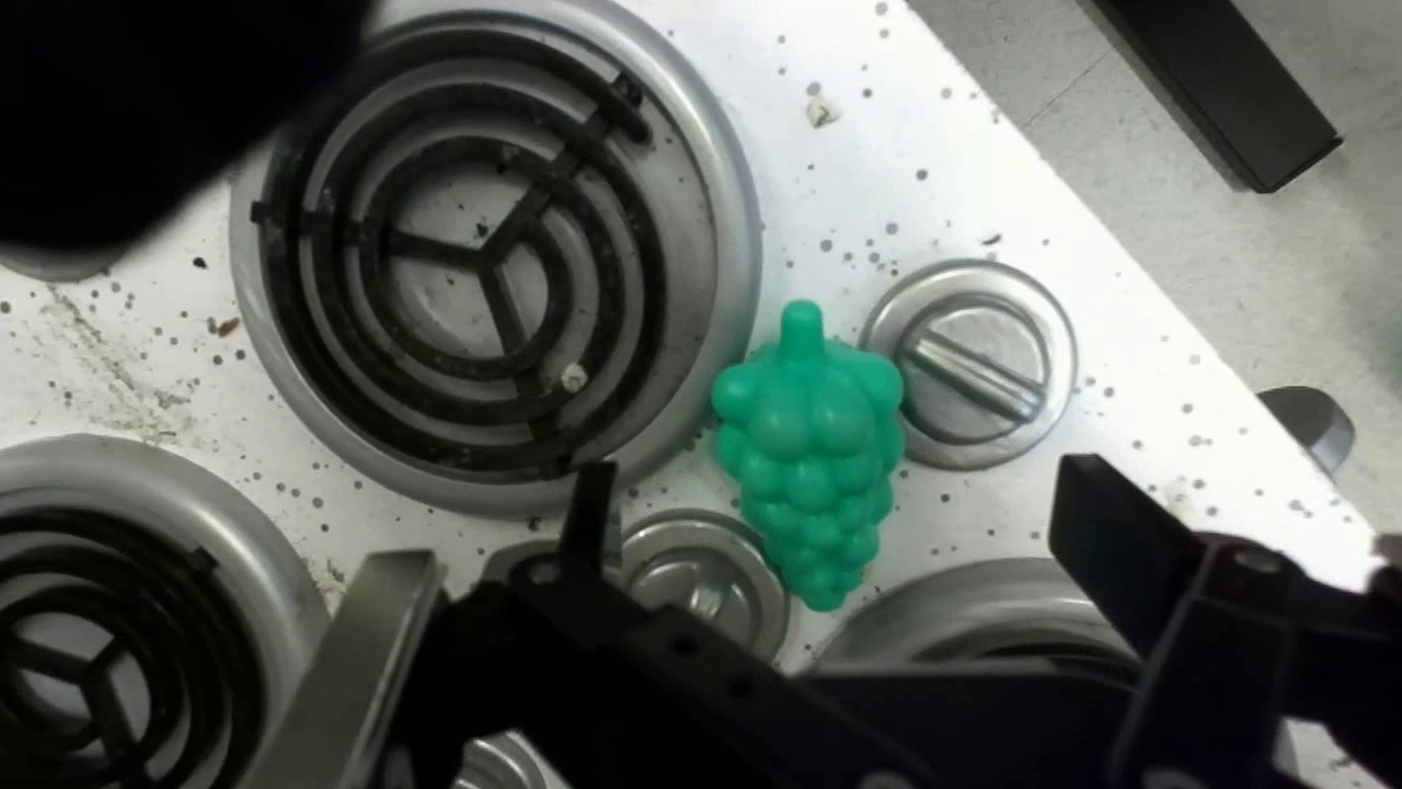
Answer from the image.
How wide is the green toy @ column 812, row 456, so I know how far to open the claw?
Answer:
around 5 cm
How distant is the table @ column 932, row 207 from the green toy @ column 812, row 456?
Answer:
around 7 cm
For the log: distance between the burner @ column 481, row 256 and the knob @ column 973, row 365?
Answer:
around 13 cm
From where this photo was taken, how far away is the green toy @ column 812, row 456?
Answer:
around 18 cm
